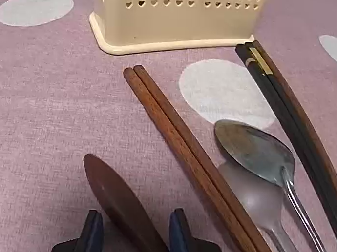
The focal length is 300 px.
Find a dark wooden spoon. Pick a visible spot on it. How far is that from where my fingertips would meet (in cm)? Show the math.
Where the fingertips would meet: pixel (135, 220), depth ≈ 13.1 cm
Dark wooden spoon: pixel (121, 206), depth ≈ 12.8 cm
Ahead = object depth − fingertip depth = 12.8 − 13.1 = -0.3 cm
Right of the fingertips ≈ -0.6 cm
Down from the fingertips ≈ -0.7 cm
Total distance = √(ahead² + right² + down²) = √((-0.3)² + (-0.6)² + (-0.7)²) = 1.0 cm
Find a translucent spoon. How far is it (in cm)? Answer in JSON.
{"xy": [254, 195], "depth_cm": 14.0}
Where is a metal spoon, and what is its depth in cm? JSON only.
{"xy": [258, 152], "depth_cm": 14.9}
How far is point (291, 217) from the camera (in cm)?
13.9
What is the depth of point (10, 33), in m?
0.21
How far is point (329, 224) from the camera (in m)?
0.14
